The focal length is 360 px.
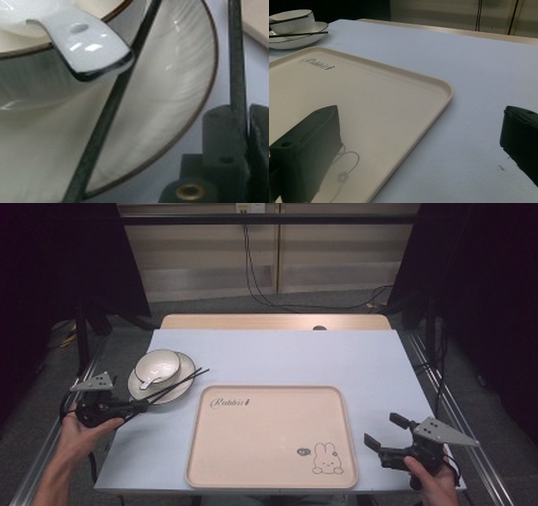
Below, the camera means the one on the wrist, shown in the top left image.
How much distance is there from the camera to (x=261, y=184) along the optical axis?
0.08 m

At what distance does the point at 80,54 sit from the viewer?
10.4 cm

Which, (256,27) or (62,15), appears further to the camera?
(256,27)

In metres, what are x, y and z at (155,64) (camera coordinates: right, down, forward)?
(0.012, -0.021, 0.201)

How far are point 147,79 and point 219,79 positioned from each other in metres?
0.04

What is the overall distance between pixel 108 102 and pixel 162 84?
0.159 ft

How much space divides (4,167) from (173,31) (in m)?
0.11

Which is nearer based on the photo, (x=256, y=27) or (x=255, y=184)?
(x=255, y=184)

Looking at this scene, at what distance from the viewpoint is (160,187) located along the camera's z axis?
0.554 ft

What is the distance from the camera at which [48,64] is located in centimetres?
12.7

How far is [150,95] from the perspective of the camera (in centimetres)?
19.1

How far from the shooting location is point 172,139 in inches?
5.84

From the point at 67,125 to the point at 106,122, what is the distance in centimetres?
4.1

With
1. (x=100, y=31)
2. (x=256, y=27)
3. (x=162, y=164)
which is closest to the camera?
(x=100, y=31)

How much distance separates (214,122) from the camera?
0.10 metres

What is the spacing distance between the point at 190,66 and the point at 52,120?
74 mm

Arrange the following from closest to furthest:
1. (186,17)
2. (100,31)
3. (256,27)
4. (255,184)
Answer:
(255,184) → (100,31) → (186,17) → (256,27)

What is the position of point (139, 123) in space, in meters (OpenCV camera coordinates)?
(0.003, 0.011, 0.181)

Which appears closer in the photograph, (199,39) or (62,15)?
(62,15)

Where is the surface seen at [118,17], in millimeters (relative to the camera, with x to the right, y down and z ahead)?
(-5, -30, 134)

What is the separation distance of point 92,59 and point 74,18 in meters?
0.03

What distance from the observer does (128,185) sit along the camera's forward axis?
6.70 inches

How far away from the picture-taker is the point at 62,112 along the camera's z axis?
7.39 inches
